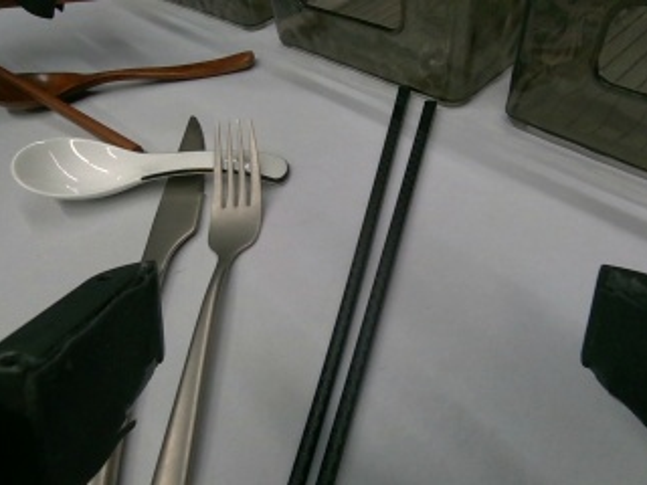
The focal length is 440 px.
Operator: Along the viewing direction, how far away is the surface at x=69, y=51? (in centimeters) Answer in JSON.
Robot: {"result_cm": 35.6}
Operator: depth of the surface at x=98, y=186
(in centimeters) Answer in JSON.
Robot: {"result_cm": 21.1}
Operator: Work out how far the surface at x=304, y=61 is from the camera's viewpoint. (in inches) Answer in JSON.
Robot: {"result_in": 10.9}
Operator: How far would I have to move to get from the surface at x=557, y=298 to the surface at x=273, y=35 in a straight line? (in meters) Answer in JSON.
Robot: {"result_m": 0.260}
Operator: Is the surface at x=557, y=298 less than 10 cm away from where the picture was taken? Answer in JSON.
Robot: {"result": false}
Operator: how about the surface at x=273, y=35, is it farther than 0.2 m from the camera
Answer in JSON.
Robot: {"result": true}
